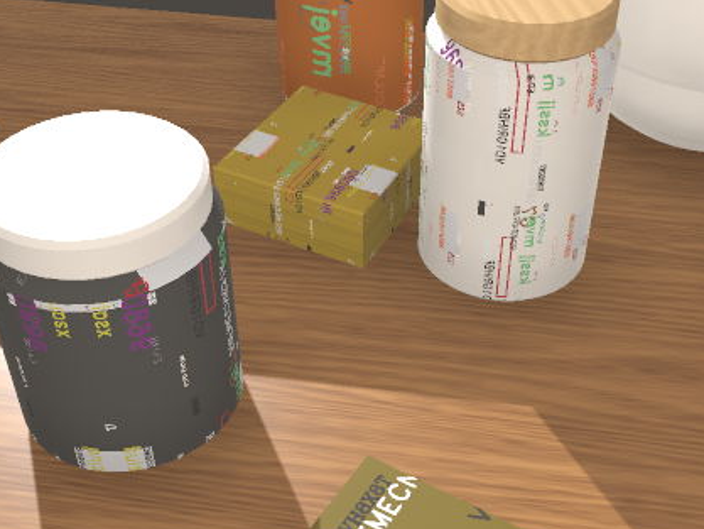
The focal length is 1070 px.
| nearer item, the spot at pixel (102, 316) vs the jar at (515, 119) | the spot at pixel (102, 316) |
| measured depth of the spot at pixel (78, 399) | 347 mm |
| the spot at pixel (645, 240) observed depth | 472 mm |
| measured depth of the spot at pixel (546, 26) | 360 mm |
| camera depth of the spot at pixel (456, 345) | 423 mm |
